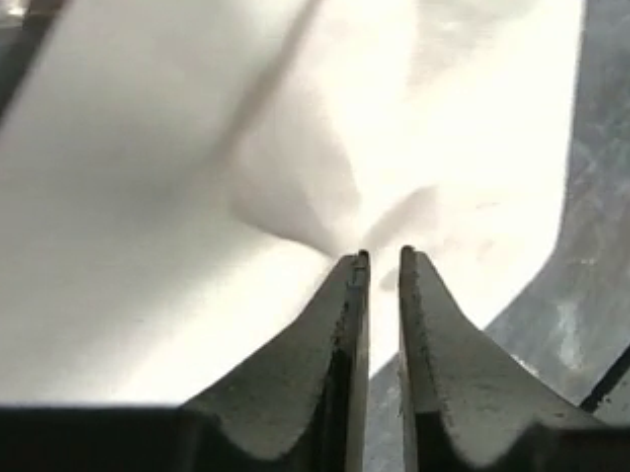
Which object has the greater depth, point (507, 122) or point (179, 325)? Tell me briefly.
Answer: Farther: point (507, 122)
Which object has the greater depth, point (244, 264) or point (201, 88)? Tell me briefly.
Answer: Farther: point (244, 264)
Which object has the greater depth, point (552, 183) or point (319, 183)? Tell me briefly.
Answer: Farther: point (552, 183)
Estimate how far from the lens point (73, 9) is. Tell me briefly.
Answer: Maybe 11.3 centimetres.
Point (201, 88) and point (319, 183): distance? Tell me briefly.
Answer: I'd say 3.7 centimetres.
